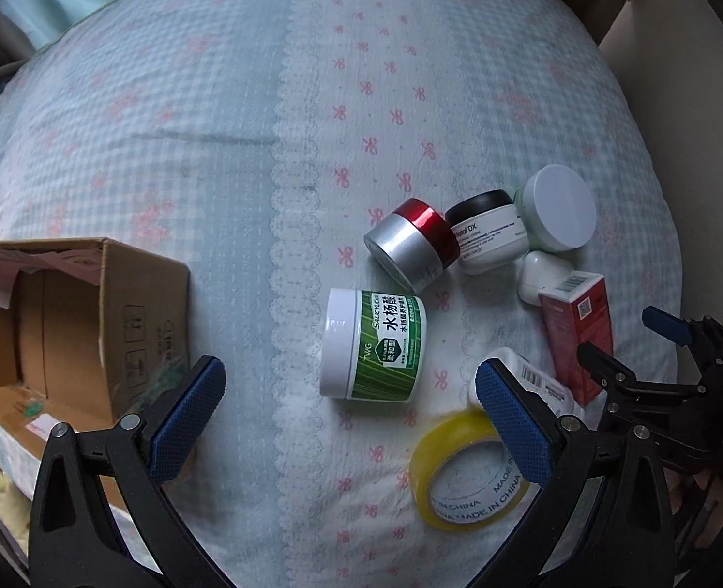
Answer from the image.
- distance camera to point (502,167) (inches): 8.7
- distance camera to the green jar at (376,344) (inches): 6.0
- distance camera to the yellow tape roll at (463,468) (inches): 8.3
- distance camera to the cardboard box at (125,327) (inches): 5.0
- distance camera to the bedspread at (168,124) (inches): 8.1
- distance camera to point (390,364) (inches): 6.0
